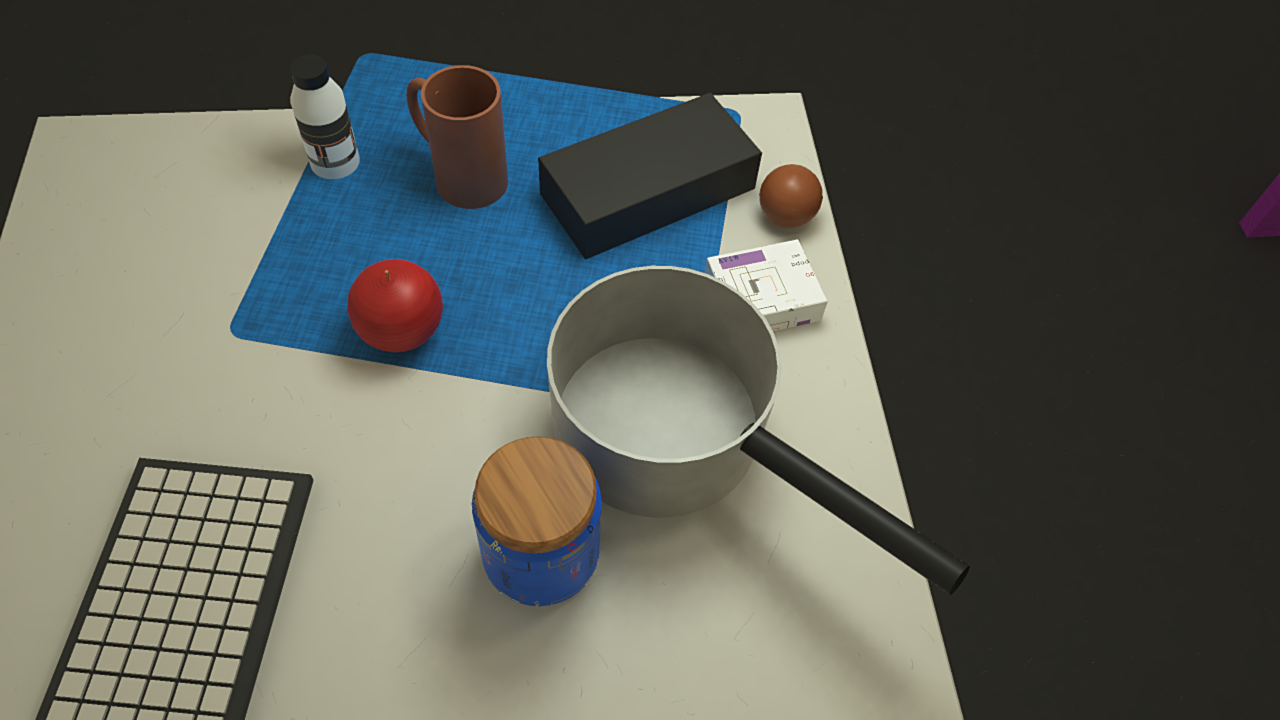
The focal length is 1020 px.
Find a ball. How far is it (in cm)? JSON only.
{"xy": [791, 196], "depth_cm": 89.6}
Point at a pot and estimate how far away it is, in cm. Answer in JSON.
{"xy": [690, 398], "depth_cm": 83.1}
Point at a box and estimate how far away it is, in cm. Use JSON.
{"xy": [774, 282], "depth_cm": 86.7}
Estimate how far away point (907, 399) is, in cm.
159.5
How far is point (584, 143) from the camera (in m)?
0.918
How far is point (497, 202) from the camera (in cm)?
94.0
